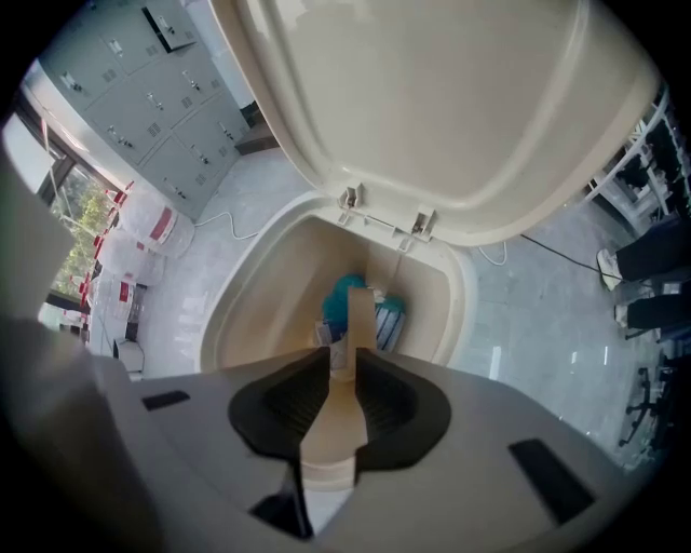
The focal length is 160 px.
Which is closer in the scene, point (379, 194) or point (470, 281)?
point (470, 281)

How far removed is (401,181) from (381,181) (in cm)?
1.6

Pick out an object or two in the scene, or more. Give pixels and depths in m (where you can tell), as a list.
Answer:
- lid (432, 97)
- trash bin (240, 314): 0.162 m

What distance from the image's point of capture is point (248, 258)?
0.15 meters

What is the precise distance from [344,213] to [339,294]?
0.27 m

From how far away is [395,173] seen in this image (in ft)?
0.35

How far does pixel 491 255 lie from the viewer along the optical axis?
48.9cm

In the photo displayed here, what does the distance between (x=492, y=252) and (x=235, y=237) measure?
1119mm

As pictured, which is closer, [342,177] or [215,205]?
[342,177]

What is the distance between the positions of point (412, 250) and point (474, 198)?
0.06 meters

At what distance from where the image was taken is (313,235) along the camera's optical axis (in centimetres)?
20.2

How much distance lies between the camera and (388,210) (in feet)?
0.46

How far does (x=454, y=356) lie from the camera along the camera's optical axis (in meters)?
0.10

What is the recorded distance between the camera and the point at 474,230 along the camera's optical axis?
101mm

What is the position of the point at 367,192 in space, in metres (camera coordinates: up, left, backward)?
(0.068, -0.020, -0.137)

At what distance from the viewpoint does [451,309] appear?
0.378 ft

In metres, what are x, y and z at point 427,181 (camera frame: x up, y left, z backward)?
(0.061, -0.057, -0.100)

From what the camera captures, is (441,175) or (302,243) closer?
(441,175)
